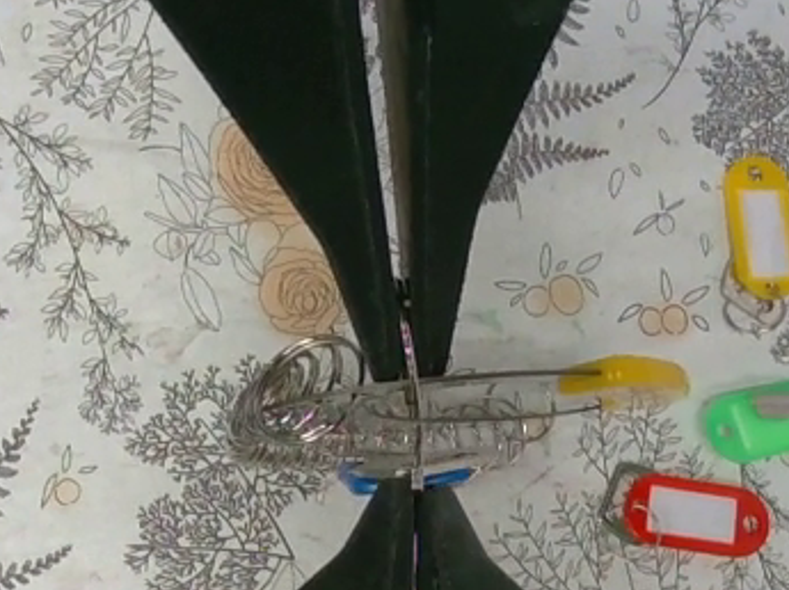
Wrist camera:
Q1. If pixels are streamed from the bottom row upward, does the yellow tag seen at (758, 188) arrive before the red tag seen at (675, 513)?
A1. no

Q2. If the yellow tag seen at (758, 188) were pushed a little toward the left edge of the frame, would it get farther from the centre?
A2. no

Q3. Turn the image upside down: which of the yellow tag seen at (758, 188) or the red tag seen at (675, 513) would now appear lower?
A3. the yellow tag

